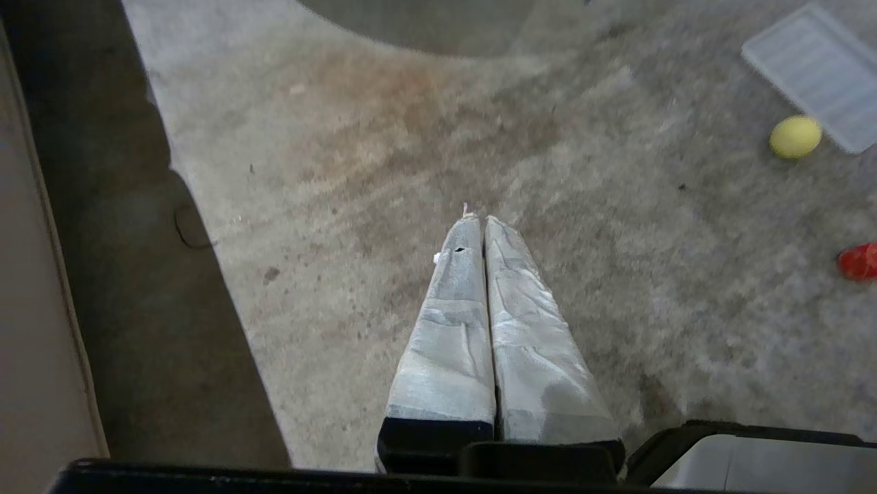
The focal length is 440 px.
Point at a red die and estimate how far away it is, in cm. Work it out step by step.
Position in the image: (859, 261)
Opposite edges: (857, 245), (857, 280)
Size in pixels = 280 - 245 = 35 px
Physical size: about 5.2 cm
Distance from the camera = focal length * physical size / size in pixels = 440 * 5.2 / 35 = 65.4 cm
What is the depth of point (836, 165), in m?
0.729
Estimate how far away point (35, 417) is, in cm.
40.8
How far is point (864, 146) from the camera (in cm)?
73.8
